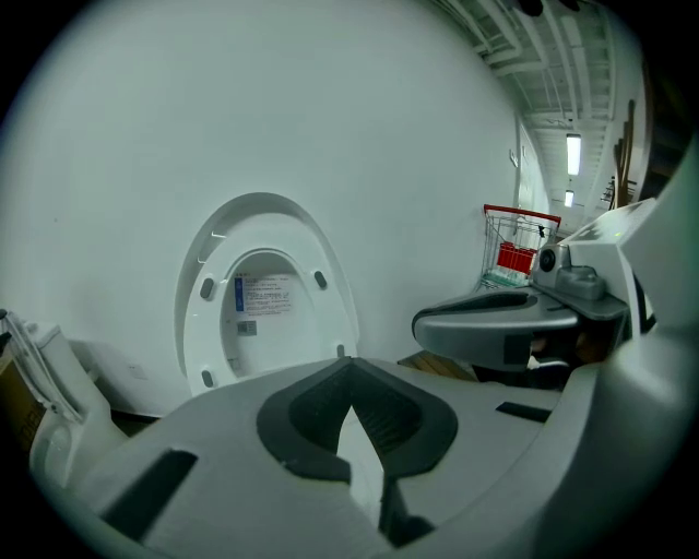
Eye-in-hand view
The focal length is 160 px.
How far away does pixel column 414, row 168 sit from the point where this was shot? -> 21.1 inches
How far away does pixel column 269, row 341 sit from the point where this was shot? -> 15.1 inches
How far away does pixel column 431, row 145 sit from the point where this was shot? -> 21.3 inches
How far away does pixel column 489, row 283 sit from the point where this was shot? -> 39.9 inches
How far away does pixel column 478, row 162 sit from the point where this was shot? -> 27.9 inches
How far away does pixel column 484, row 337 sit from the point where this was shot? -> 2.8 inches
